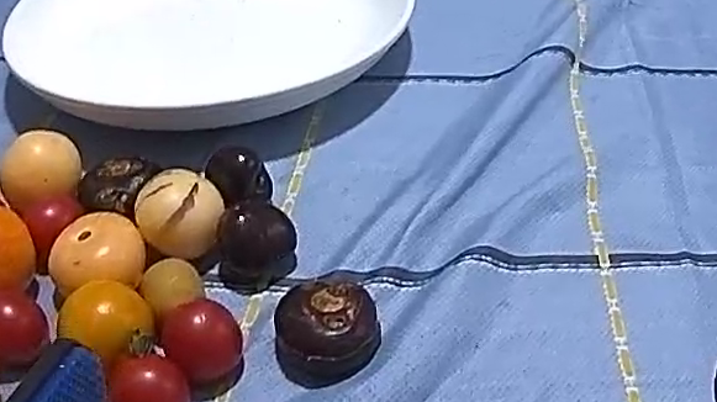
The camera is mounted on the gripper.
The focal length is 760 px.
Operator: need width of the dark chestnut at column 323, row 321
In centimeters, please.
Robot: It measures about 3.9 centimeters.
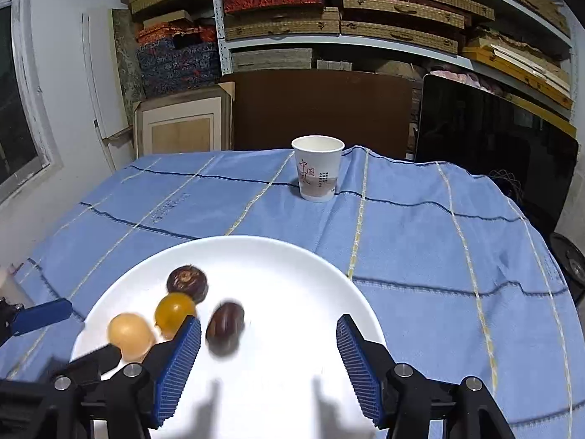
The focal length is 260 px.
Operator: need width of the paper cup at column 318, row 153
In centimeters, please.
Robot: It measures about 5.9 centimeters.
